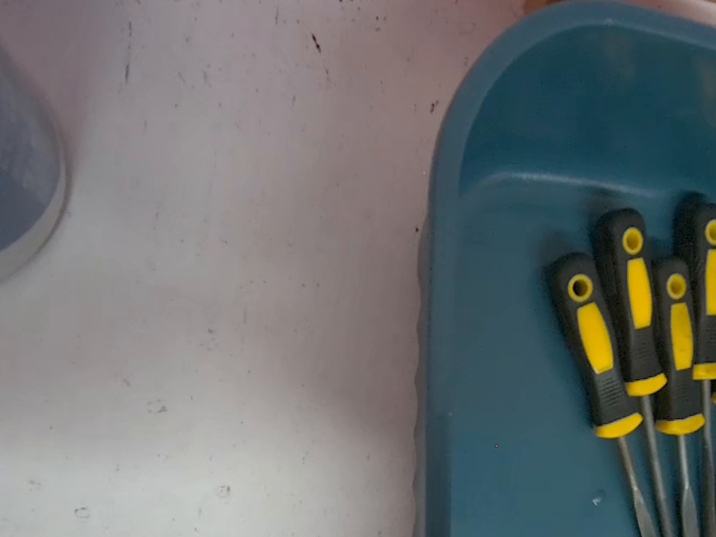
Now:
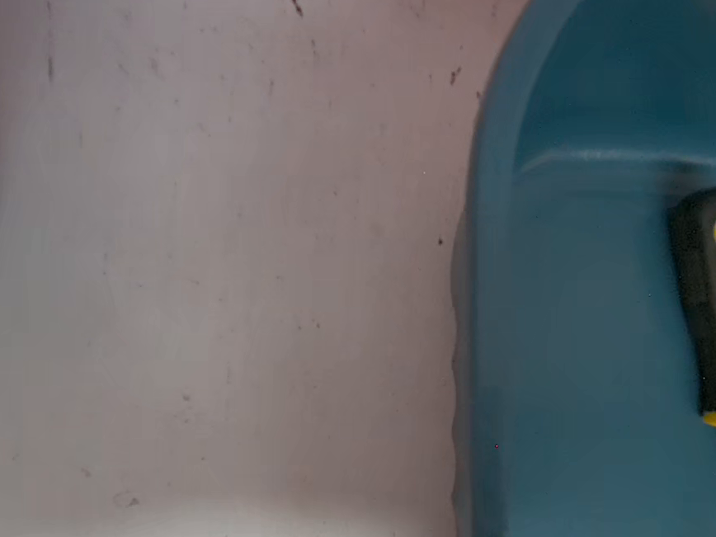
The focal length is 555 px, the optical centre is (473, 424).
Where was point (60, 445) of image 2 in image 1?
[108, 358]
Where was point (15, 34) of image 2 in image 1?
[102, 45]
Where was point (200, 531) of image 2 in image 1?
[214, 438]
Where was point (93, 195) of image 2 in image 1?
[151, 168]
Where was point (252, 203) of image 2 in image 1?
[272, 186]
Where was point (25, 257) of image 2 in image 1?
[94, 210]
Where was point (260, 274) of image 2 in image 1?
[275, 240]
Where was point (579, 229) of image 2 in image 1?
[524, 230]
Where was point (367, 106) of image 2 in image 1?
[365, 122]
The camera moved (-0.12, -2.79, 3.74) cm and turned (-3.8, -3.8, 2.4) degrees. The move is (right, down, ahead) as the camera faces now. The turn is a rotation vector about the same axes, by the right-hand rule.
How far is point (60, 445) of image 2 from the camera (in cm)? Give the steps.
Match in image 1: (108, 358)
Lens distortion: small
With the camera's turn undone = (108, 358) rotated by (3.8, 3.8, -2.4) degrees = (153, 338)
Disparity in y = 338 − 445 = -107 px
Pixels from centre = 338 − 424 = -86 px
Depth = (focal length × move down − pixels from centre × move ahead) ÷ disparity = (555 × (-2.79) − (-86) × 3.74) ÷ (-107) = (-1548.45 − (-321.64)) ÷ (-107) = -1226.81 ÷ (-107) = 11.5 cm
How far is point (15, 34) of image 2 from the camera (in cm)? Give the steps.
Match in image 1: (102, 45)
Lens distortion: small, but non-square pixels can throw off triangulation
Estimated depth ≈ 11.4 cm
